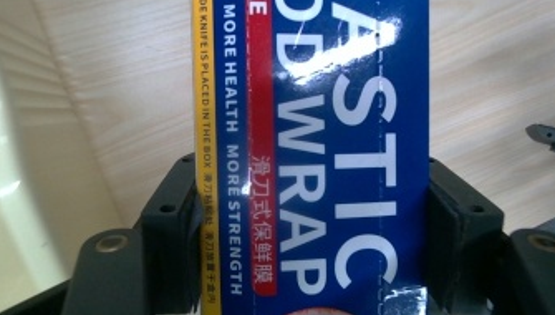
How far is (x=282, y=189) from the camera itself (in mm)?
80

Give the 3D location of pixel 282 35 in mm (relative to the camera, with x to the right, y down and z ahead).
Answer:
(1, -27, 79)

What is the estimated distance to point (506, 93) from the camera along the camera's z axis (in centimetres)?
35.2

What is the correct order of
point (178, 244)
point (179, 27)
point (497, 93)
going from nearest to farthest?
point (178, 244) < point (179, 27) < point (497, 93)

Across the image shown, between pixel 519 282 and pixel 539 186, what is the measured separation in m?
0.397

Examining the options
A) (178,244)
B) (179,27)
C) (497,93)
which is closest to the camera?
(178,244)

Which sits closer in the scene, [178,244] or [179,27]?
[178,244]

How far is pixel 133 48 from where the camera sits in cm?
25.7

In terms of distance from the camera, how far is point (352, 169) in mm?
82

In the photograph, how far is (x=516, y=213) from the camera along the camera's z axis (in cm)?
37.8

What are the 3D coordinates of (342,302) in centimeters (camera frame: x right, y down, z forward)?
(1.5, 3.3, 8.2)

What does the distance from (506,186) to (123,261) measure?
1.323 feet

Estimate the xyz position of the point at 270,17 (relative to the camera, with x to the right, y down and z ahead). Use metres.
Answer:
(-0.001, -0.031, 0.078)

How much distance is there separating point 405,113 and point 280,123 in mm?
29

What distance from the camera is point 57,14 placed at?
0.789 feet

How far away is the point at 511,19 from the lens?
34.1 cm

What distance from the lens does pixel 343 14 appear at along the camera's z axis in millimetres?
79

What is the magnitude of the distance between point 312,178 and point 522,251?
1.61 inches

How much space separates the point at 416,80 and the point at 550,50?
376mm

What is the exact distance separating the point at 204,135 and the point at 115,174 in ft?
0.712

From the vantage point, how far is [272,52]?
79 mm

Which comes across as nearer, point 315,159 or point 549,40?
point 315,159

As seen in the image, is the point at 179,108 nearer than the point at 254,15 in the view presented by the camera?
No
